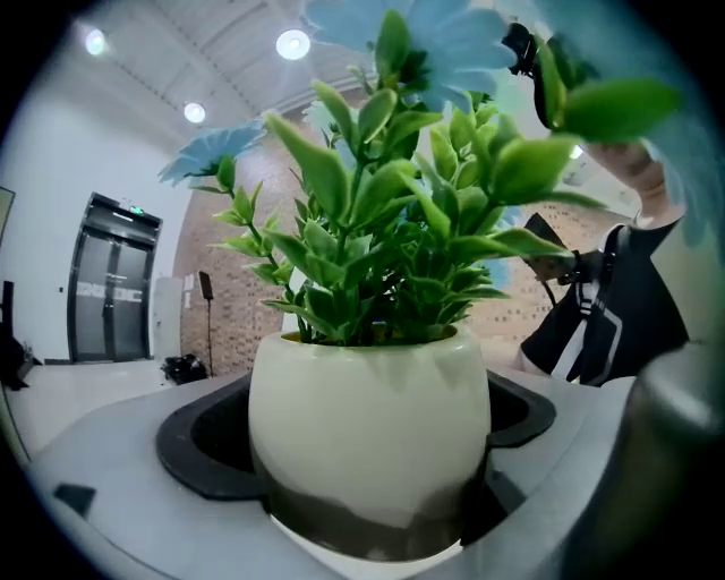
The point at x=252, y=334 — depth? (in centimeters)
189.9 centimeters
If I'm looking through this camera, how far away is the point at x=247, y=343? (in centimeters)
190.0 centimeters
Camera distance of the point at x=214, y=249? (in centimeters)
230.5 centimeters
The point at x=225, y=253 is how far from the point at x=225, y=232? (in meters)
0.381 meters
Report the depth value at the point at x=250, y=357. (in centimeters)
186.7 centimeters
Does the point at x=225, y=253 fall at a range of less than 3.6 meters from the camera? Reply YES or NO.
YES
